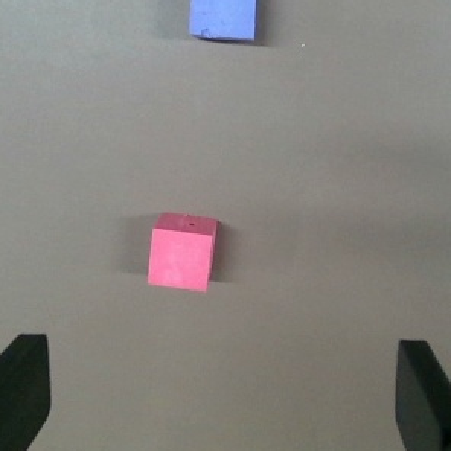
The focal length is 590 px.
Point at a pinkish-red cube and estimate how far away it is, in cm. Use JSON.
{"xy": [180, 252], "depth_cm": 58.7}
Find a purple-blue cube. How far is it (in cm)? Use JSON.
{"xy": [223, 8], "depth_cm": 55.1}
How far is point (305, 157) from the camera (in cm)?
62.9
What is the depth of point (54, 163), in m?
0.628
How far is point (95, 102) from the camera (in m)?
0.619
